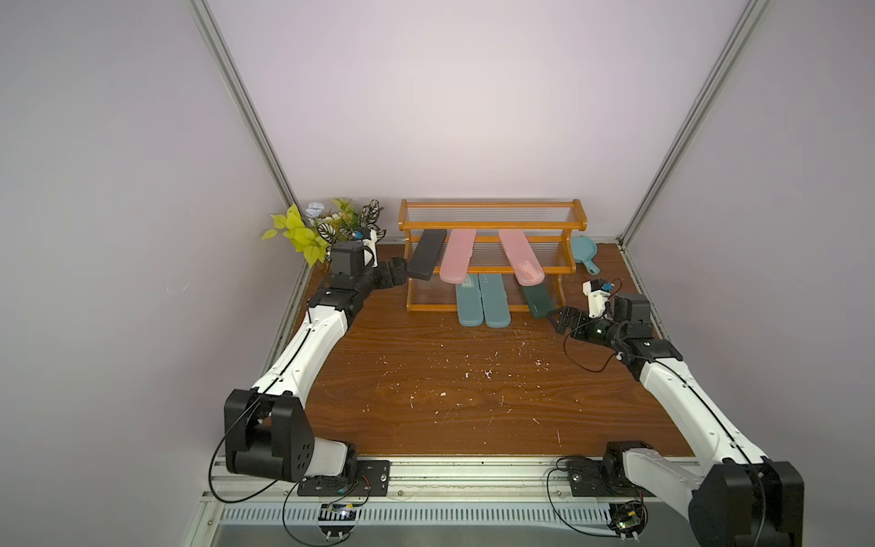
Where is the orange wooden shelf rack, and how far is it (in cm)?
(518, 254), 96.0 cm
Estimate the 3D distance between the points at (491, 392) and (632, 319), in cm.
41.8
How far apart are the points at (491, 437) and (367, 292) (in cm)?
46.8
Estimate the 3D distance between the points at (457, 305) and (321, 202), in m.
0.504
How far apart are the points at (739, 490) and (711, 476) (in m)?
0.028
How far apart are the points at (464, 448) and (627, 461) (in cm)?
35.2
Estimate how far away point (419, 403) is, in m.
0.859
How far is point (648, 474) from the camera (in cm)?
57.5
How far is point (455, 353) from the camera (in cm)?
95.0
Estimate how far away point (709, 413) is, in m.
0.465
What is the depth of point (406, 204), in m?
0.926
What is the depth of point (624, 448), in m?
0.650
